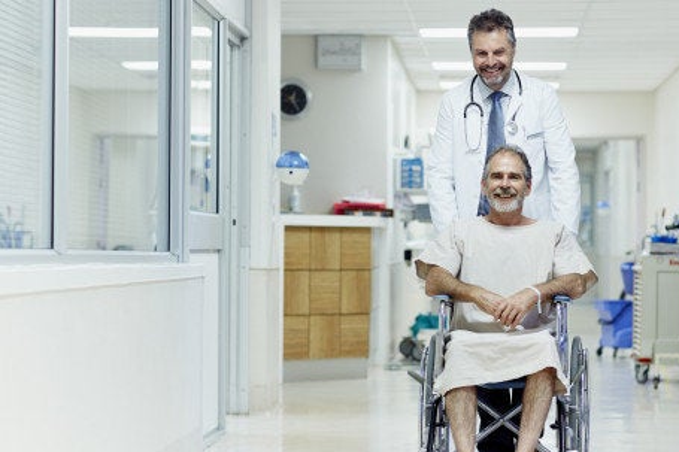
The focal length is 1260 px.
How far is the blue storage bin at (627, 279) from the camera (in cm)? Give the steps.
Opposite edges: (627, 261), (627, 296)
Real size ≈ 28.2 cm
Size in the image = 296 - 261 = 35 px
Distance from the camera = focal length · real size / size in the image = 1260 · 28.2 / 35 = 1015.2 cm
